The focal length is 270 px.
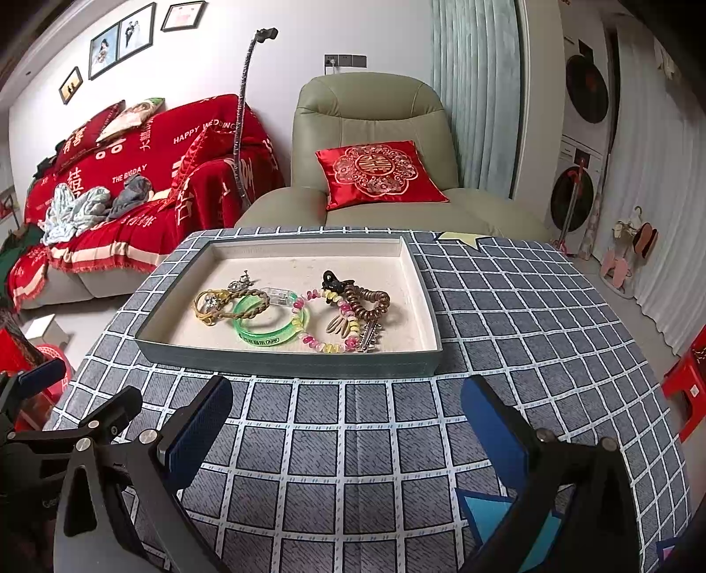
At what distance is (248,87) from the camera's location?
1.210 metres

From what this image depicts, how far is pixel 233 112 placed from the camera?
113.7cm

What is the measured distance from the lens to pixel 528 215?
0.729m

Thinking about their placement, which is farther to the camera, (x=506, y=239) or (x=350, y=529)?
(x=506, y=239)

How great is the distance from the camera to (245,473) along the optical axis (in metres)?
0.156

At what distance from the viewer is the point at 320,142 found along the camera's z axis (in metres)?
1.047

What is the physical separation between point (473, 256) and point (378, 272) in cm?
17.0

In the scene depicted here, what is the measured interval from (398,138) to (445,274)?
0.990 m

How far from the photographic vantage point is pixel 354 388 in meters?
0.218

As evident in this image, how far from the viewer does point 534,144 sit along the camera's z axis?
83.8 cm

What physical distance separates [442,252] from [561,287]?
0.211 metres

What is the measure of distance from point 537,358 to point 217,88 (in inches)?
77.57

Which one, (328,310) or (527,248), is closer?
(328,310)

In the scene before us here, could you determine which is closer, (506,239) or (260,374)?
(260,374)

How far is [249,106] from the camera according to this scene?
49.84 inches

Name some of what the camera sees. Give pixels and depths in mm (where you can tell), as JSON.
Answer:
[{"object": "pastel bead bracelet", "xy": [324, 340]}, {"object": "brown coil hair tie", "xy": [369, 304]}, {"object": "grey-green jewelry tray", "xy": [283, 364], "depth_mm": 213}, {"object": "green bangle", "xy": [265, 329]}]

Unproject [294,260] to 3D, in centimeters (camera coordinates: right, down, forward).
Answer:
(-7.2, -5.7, 37.4)

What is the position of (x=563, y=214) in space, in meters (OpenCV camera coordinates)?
(1.382, -0.551, 1.241)
